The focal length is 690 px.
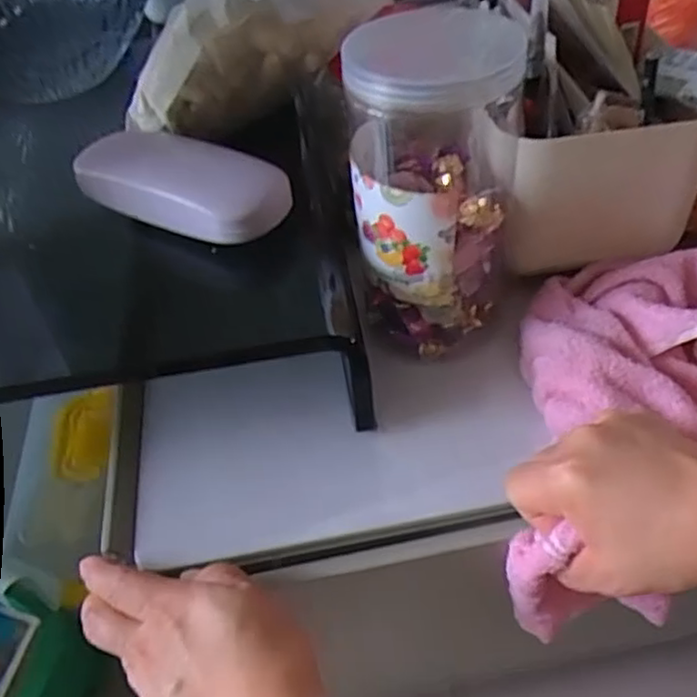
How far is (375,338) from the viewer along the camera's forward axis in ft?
1.584

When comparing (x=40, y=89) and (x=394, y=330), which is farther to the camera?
(x=40, y=89)

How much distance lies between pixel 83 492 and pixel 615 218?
0.481m

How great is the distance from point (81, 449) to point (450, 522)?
357mm

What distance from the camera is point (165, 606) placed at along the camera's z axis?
1.076 feet

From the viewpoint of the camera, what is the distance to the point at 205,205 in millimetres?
406

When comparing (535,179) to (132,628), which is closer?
(132,628)

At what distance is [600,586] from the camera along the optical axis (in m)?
0.333

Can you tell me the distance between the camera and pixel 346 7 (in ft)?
1.431

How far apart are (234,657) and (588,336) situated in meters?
0.268

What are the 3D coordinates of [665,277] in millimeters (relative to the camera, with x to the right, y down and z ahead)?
(207, -46, 449)

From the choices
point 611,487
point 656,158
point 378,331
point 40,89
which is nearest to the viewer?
point 611,487

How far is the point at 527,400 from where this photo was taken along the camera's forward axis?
0.434 meters

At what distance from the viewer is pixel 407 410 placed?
0.445 meters

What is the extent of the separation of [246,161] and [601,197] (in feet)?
0.747

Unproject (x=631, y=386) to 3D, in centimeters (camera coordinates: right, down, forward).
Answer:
(16.3, 2.2, 39.7)

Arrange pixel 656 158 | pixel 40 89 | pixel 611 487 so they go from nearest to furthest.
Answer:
pixel 611 487 → pixel 656 158 → pixel 40 89

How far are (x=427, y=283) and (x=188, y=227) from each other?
149 millimetres

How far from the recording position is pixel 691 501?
307 millimetres

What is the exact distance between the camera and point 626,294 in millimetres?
442

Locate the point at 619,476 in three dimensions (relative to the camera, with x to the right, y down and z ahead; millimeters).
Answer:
(126, 60, 321)

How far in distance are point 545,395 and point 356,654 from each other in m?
0.222

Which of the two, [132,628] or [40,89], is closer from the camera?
[132,628]
